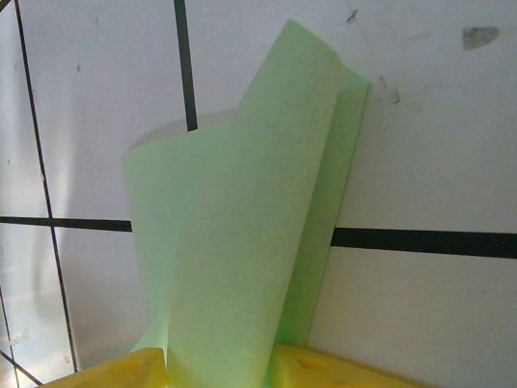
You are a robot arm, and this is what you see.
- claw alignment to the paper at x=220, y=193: Right: 0cm, up: 4cm
